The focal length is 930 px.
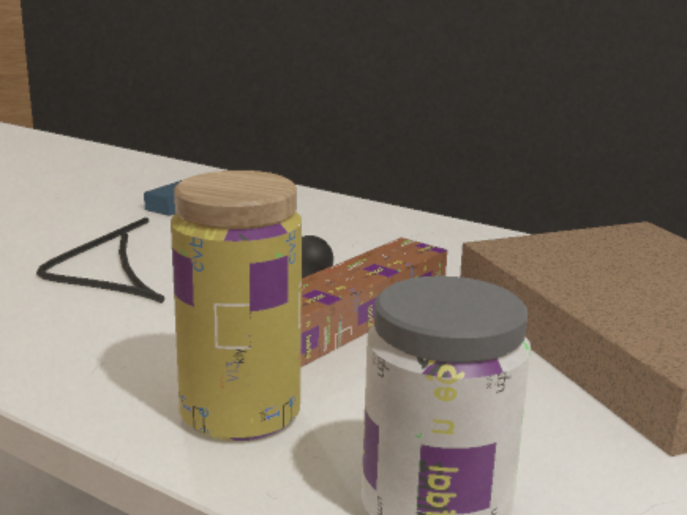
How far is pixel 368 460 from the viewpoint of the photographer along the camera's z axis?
0.454 m

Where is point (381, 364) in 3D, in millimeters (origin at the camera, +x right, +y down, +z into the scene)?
(17, 49, 427)

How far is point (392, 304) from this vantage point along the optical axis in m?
0.435

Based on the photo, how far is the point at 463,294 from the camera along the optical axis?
1.471ft

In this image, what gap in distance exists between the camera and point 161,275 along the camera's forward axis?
77.6 centimetres

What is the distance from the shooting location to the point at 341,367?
62.6cm

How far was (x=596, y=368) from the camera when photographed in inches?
23.18

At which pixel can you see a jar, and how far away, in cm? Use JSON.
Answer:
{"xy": [237, 302], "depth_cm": 49.7}

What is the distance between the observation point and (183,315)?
0.514 meters

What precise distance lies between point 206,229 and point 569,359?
0.880 ft

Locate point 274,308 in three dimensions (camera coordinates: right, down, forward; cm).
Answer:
(-3.8, 2.8, 50.7)

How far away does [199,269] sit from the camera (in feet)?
1.623

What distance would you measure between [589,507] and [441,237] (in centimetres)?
43.0

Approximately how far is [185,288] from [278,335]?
58mm
